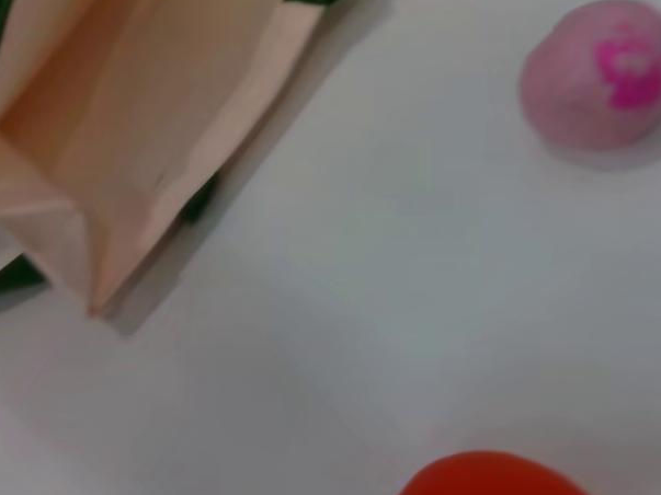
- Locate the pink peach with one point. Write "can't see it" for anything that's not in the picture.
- x=601, y=72
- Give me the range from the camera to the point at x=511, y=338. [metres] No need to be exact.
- 0.28 metres
